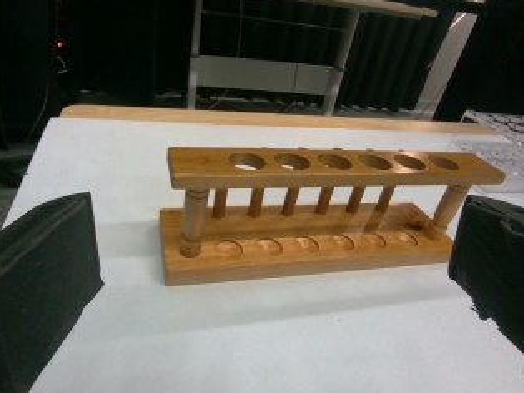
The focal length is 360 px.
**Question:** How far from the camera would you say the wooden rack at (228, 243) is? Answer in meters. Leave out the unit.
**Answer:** 0.260

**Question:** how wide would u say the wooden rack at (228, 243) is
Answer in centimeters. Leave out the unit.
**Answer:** 8.9

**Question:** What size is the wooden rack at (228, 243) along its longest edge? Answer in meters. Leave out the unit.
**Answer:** 0.231

